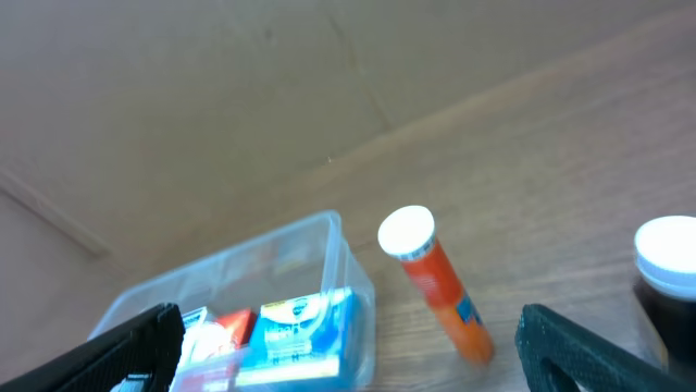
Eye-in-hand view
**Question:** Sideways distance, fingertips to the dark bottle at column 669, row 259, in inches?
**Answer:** 5.3 in right

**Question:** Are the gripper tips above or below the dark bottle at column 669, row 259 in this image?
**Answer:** below

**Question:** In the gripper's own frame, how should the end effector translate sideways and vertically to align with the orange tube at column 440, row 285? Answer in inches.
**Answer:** 2.3 in right, then 2.6 in down

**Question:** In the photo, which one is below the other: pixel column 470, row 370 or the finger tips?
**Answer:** pixel column 470, row 370

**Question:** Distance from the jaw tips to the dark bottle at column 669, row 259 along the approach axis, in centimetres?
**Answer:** 5.1 cm

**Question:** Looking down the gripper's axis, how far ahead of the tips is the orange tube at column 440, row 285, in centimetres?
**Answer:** 9.9 cm

